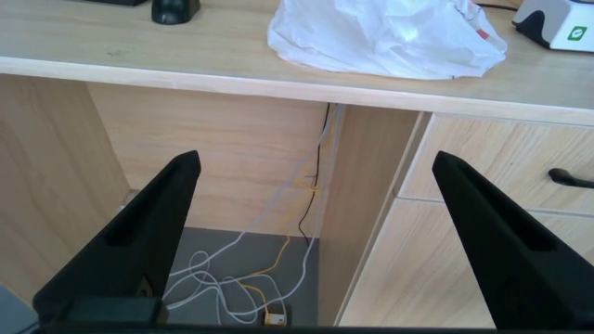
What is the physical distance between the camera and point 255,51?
1.043ft

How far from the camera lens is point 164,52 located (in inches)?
12.01

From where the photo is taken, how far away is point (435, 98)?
0.270 metres

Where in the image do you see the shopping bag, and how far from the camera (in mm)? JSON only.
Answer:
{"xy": [390, 37], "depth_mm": 230}

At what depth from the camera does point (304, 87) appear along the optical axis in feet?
0.886

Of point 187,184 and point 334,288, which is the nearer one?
point 187,184

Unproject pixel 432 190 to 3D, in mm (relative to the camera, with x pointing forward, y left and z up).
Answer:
(350, -157, -24)

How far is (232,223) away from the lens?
42.82 inches

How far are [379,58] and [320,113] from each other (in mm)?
509

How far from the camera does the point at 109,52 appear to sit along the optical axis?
0.977 feet

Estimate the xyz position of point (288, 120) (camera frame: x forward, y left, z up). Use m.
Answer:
(0.788, 0.020, 0.128)

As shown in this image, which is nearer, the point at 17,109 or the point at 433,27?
the point at 433,27

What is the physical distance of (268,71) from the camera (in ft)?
0.928

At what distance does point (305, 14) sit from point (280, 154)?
1.933 ft

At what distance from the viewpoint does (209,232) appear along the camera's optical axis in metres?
1.104

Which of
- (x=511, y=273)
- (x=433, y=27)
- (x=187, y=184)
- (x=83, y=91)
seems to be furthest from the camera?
(x=83, y=91)

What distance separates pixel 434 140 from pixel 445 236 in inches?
6.53

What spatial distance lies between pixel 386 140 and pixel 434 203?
0.321 feet
